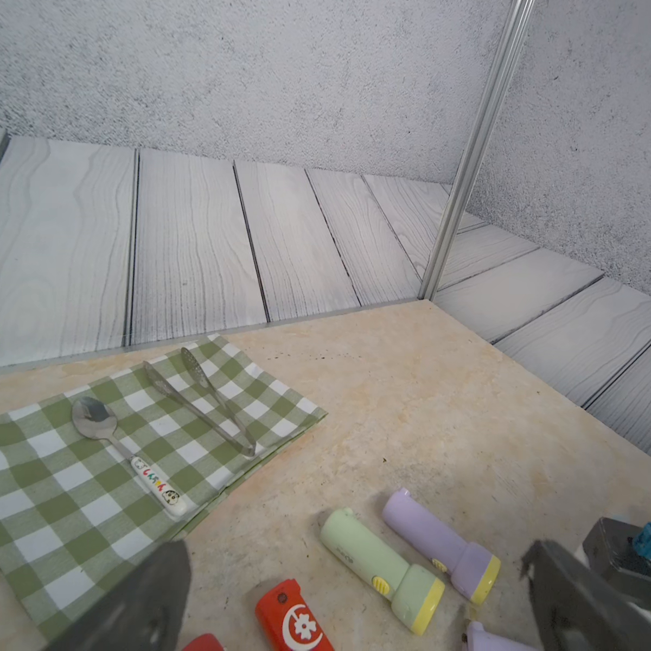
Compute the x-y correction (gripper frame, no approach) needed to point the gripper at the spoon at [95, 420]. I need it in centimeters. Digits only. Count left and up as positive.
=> (+26.8, -15.2)
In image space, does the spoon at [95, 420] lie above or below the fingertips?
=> above
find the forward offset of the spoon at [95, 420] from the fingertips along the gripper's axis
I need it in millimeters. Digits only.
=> 248
